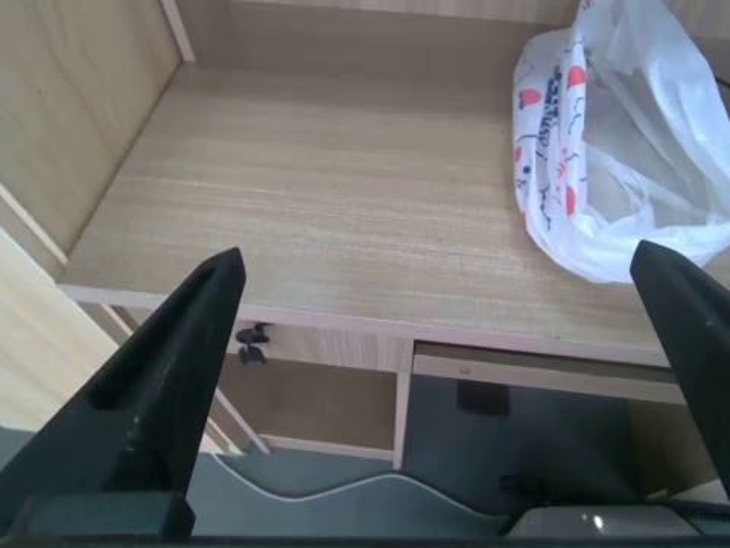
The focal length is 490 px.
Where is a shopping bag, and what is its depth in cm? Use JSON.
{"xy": [618, 145], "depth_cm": 53.0}
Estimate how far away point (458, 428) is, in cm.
109.2
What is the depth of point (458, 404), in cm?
112.4
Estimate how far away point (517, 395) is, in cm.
114.2
